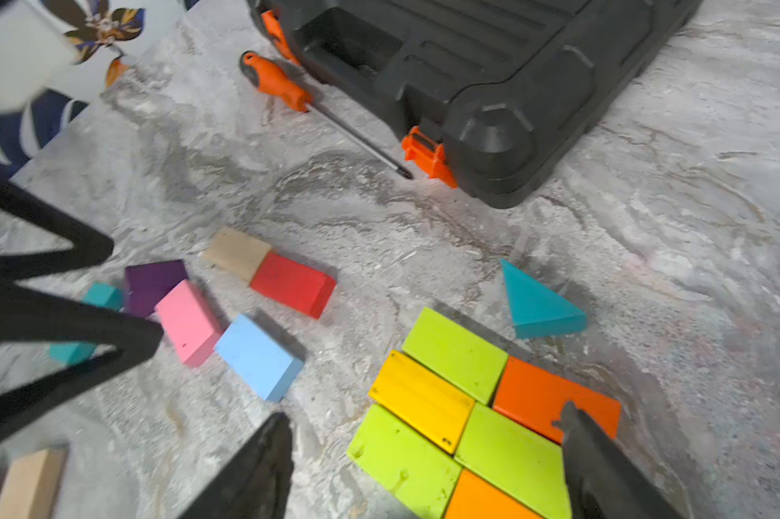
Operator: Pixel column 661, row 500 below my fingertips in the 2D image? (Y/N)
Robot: Y
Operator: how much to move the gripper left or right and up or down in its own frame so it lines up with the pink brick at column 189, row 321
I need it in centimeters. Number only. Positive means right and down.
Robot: (-18.0, 11.3)
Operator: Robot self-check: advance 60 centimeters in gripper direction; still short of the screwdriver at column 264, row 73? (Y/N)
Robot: N
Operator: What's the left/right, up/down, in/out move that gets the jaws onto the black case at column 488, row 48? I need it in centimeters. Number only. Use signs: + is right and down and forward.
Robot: (3.8, -5.8, 22.6)
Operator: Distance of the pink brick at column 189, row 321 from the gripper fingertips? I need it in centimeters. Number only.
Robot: 26.9
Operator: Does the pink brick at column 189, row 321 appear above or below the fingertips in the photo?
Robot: above
